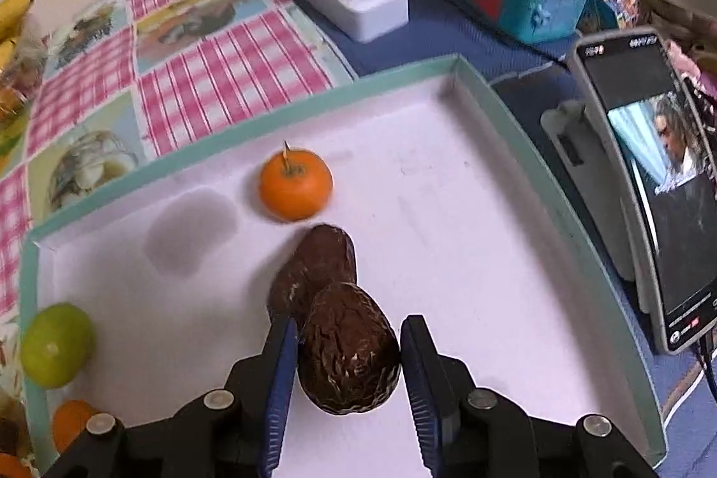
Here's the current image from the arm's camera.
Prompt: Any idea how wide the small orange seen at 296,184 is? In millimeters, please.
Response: The span of the small orange seen at 296,184 from edge to edge is 34 mm.

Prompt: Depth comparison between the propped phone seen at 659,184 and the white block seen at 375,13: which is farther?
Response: When the propped phone seen at 659,184 and the white block seen at 375,13 are compared by camera distance, the farther is the white block.

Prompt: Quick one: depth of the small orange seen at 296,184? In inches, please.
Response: From where the picture was taken, the small orange seen at 296,184 is about 6.8 in away.

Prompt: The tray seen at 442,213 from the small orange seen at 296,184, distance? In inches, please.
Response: The small orange seen at 296,184 lies at a distance from the tray seen at 442,213 of about 2.8 in.

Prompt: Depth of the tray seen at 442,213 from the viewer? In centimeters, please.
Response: Along the camera's viewing axis, the tray seen at 442,213 is 18.7 cm out.

